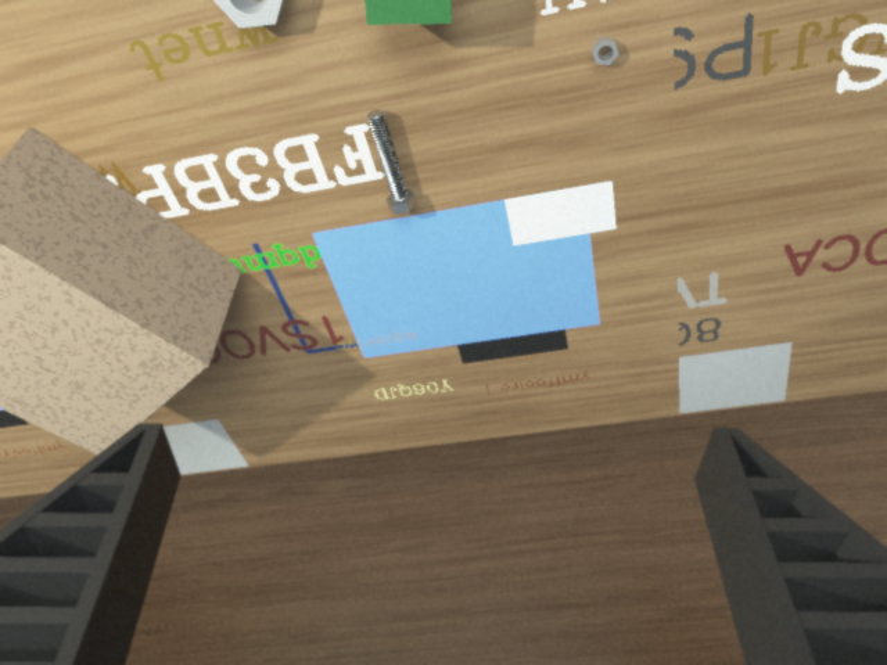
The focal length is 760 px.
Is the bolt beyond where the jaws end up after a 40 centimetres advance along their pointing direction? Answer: No.
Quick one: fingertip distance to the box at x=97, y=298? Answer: 26 centimetres.
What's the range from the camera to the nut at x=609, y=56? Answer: 32 centimetres.
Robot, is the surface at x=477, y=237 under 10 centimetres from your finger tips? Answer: No.
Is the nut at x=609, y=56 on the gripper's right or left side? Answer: Right.
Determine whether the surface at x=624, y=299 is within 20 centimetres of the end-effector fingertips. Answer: No.
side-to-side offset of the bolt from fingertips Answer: 2 centimetres left.
